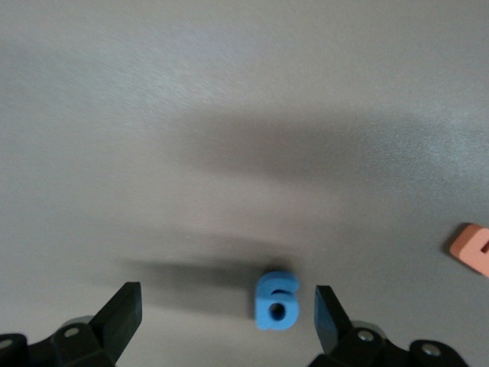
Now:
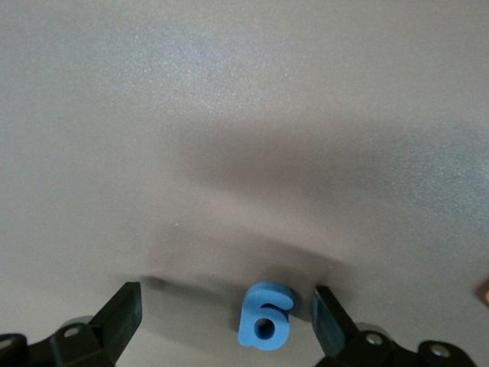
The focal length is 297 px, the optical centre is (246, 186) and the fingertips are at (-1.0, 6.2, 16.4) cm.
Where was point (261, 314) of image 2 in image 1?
[272, 300]
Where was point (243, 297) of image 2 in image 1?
[254, 285]
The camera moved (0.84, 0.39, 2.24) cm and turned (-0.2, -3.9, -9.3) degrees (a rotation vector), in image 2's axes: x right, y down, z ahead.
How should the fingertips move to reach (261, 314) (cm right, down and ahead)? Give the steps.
Match in image 1: (272, 300)
Lens distortion: small
Corrected for the turn = (272, 300) rotated by (0.2, 3.9, 9.3) degrees = (274, 304)
Disparity in x = 274 − 261 = 13 px
Pixels from centre = 274 − 246 = 28 px
Depth = (focal length × move right − pixels from centre × move ahead) ÷ disparity = (297 × 0.84 − 28 × 2.24) ÷ 13 = (249.48 − 62.72) ÷ 13 = 186.76 ÷ 13 = 14.4 cm
Right of the camera = (x − centre x) × depth ÷ focal length = (261 − 246) × 14.4 ÷ 297 = 0.7 cm
Down from the camera = (y − centre y) × depth ÷ focal length = (314 − 186) × 14.4 ÷ 297 = 6.2 cm
From the fingertips = (right, down, depth) − fingertips = (0.7, 6.2, 14.4) − (-1.0, 6.2, 16.4) = (1.7, 0.0, -2.0) cm
If I closed now, would that point be between the fingertips? yes
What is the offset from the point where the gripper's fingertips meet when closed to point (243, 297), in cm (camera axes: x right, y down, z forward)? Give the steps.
Match in image 1: (254, 285)
Lens distortion: small
Corrected for the turn = (254, 285) rotated by (0.2, 3.9, 9.3) degrees = (258, 286)
Disparity in x = 258 − 243 = 15 px
Pixels from centre = 258 − 246 = 12 px
Depth = (focal length × move right − pixels from centre × move ahead) ÷ disparity = (297 × 0.84 − 12 × 2.24) ÷ 15 = (249.48 − 26.88) ÷ 15 = 222.6 ÷ 15 = 14.8 cm
Right of the camera = (x − centre x) × depth ÷ focal length = (243 − 246) × 14.8 ÷ 297 = -0.1 cm
Down from the camera = (y − centre y) × depth ÷ focal length = (297 − 186) × 14.8 ÷ 297 = 5.5 cm
From the fingertips = (right, down, depth) − fingertips = (-0.1, 5.5, 14.8) − (-1.0, 6.2, 16.4) = (0.9, -0.7, -1.6) cm
If I closed now, would that point be between the fingertips? yes
